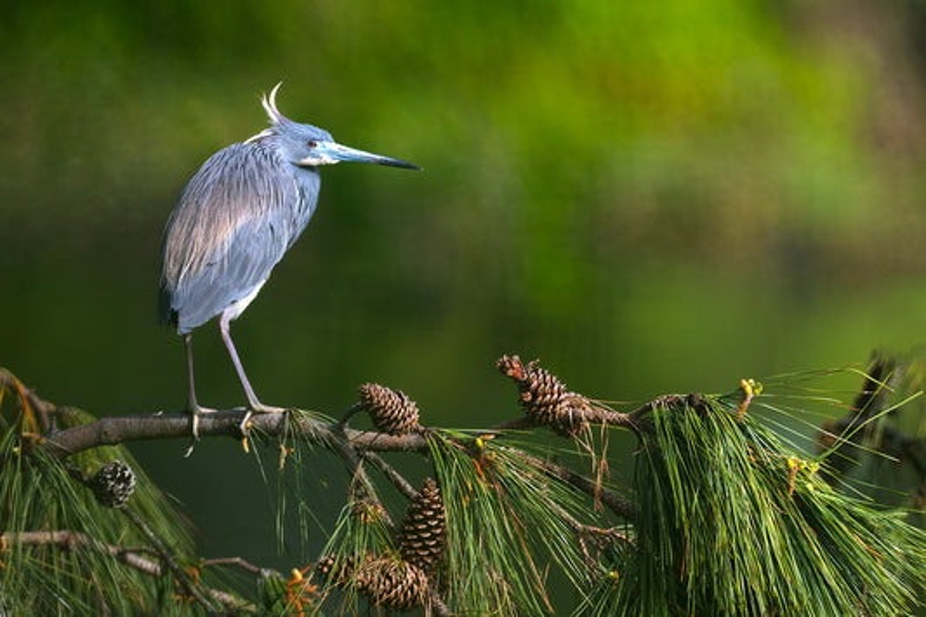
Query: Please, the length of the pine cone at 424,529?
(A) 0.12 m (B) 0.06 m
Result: (B)
